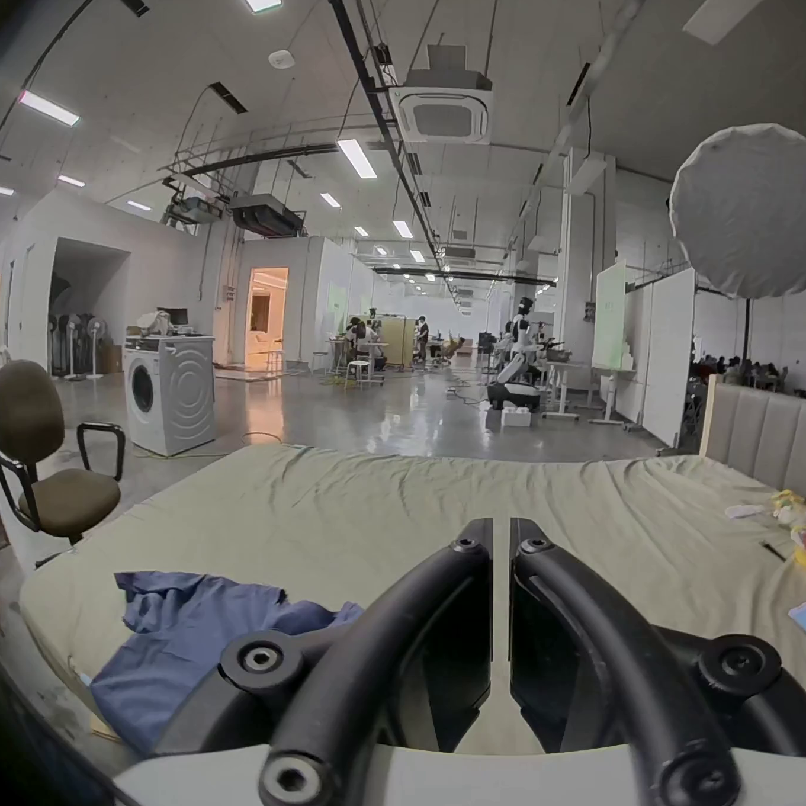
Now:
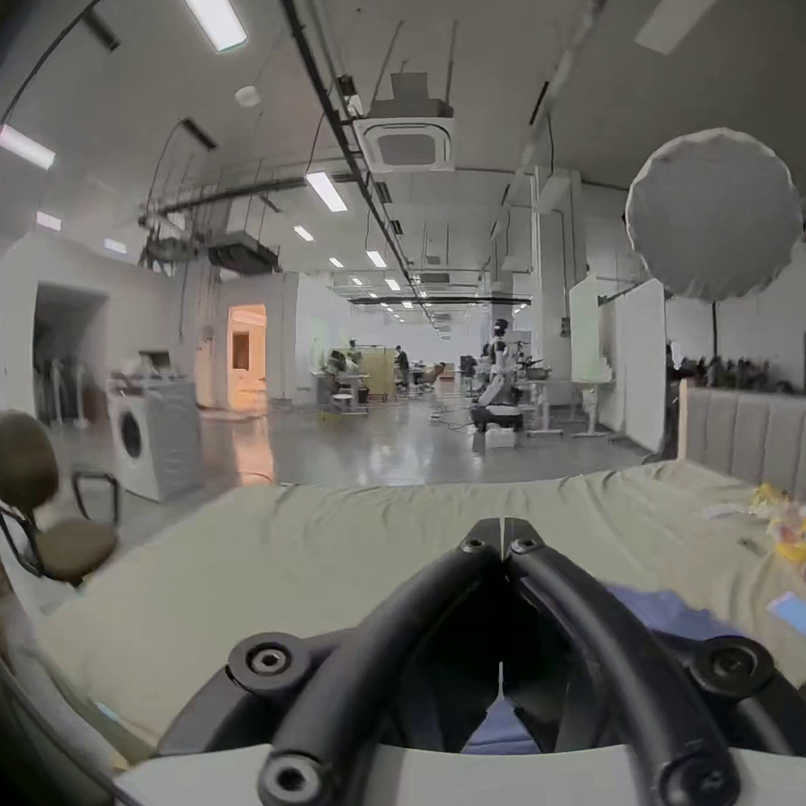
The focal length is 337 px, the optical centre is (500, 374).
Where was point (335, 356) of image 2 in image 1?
[354, 322]
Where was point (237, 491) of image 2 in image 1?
[246, 450]
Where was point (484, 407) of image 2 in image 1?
[502, 384]
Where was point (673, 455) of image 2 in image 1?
[693, 451]
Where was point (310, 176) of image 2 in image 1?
[341, 142]
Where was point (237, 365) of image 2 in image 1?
[256, 326]
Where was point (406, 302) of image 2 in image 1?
[429, 275]
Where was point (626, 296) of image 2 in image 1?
[655, 286]
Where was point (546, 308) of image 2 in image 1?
[571, 291]
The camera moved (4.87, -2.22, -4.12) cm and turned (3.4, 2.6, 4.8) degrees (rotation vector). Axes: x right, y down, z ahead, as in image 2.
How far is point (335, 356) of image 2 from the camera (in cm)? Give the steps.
Match in image 1: (354, 322)
Lens distortion: too large to triangulate
Depth by eye: about 621.9 cm
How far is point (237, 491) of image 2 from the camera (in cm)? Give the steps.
Match in image 1: (246, 450)
Lens distortion: too large to triangulate
Depth by eye: about 99.2 cm
